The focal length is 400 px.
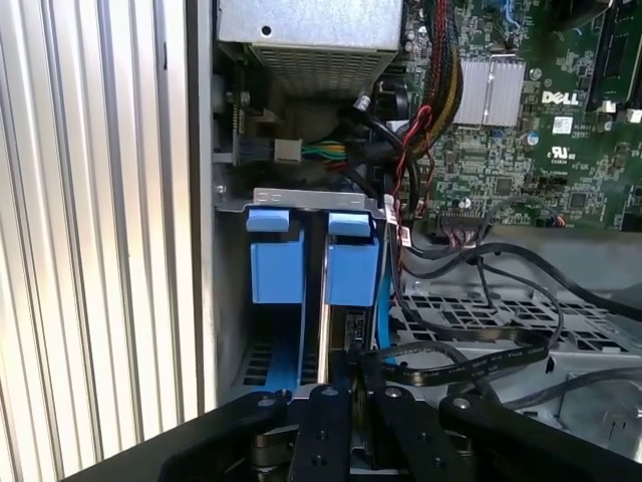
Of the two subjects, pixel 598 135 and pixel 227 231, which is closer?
pixel 227 231

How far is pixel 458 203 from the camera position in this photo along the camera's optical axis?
0.962ft

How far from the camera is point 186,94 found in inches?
11.82

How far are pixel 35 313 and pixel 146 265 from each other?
108 mm

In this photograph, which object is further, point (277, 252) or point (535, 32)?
point (535, 32)

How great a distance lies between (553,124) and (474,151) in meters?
0.059

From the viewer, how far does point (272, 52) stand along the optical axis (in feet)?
0.481

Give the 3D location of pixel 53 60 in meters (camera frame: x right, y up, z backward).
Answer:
(-0.197, 0.137, -0.289)

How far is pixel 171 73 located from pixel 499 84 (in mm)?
235

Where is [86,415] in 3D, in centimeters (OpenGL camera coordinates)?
(-21.4, -15.5, -36.0)

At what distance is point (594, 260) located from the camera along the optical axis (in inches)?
12.52

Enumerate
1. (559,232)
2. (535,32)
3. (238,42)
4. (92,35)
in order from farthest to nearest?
1. (559,232)
2. (92,35)
3. (535,32)
4. (238,42)

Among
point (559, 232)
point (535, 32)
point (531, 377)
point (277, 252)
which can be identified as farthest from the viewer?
point (559, 232)

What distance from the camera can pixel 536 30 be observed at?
0.265 meters

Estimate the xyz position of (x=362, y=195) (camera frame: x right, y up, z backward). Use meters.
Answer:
(0.017, 0.020, -0.159)

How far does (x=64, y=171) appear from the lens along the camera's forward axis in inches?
12.14

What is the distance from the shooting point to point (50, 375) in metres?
0.350

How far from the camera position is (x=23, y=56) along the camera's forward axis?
0.288 metres

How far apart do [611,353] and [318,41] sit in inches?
9.57

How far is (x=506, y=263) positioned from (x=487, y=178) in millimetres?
75

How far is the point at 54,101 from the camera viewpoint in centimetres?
29.6

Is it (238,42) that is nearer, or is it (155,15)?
(238,42)

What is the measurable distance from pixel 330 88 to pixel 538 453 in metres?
0.205
